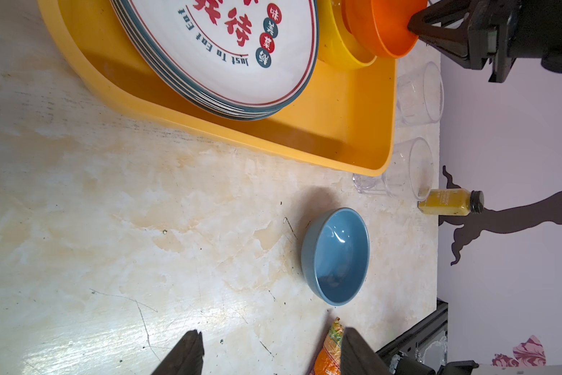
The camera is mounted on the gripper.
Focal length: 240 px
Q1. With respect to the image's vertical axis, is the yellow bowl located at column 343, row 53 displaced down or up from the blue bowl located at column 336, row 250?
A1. up

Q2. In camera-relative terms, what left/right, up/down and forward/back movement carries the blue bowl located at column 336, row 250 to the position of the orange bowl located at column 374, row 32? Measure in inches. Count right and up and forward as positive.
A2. (+0, +9, -5)

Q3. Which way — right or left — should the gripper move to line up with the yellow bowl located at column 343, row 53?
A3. right

